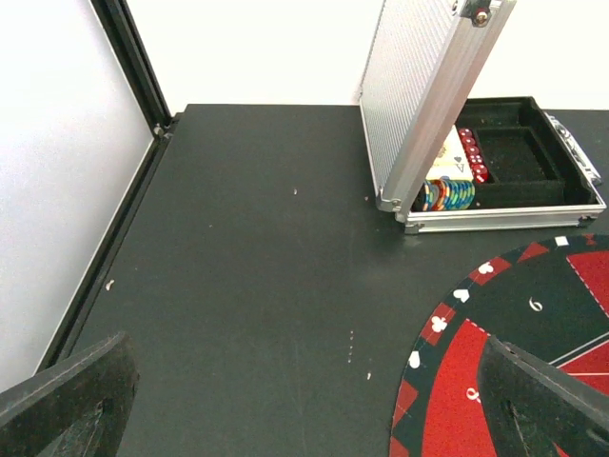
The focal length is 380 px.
Sideways, where's the case at 432,45 compared to the fingertips, in millimetres? No need to be exact.
=> Right by 88 mm.
Quick one: depth of the case at 432,45, in millimetres? No need to be exact.
=> 271 mm.
Tell me whether the case at 432,45 is above or below the gripper axis in the wrist view, and how far. In millimetres, please. No need to be exact.
=> Up by 77 mm.
